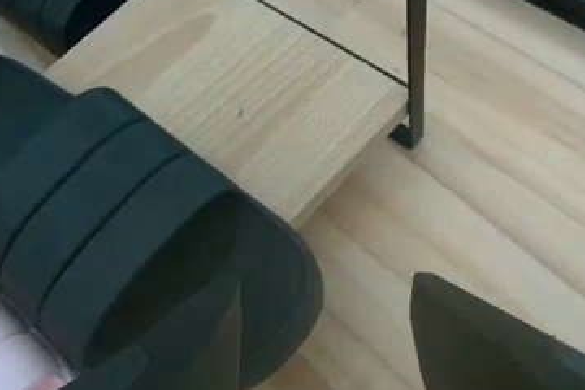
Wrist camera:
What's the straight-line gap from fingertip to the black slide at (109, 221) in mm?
~118 mm
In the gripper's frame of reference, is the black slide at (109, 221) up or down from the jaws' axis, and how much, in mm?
22 mm down
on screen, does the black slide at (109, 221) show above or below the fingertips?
above
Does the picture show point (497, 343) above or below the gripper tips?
below
